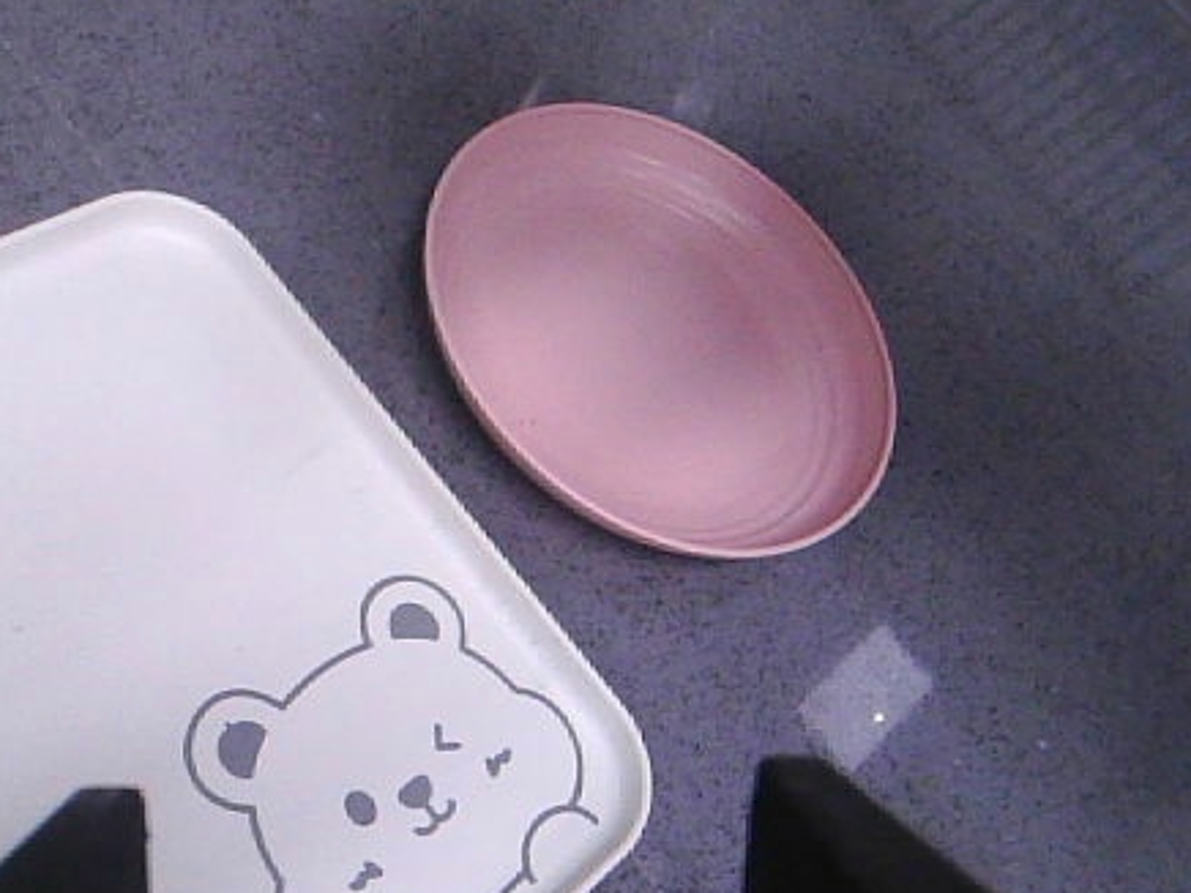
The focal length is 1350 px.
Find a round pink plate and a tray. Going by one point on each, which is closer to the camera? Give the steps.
Round pink plate: pixel (656, 331), depth ≈ 53.2 cm
Tray: pixel (25, 525), depth ≈ 39.3 cm
Depths: 39.3 < 53.2
Answer: tray
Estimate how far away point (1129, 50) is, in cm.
79.0
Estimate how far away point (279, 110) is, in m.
0.51
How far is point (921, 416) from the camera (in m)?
0.58
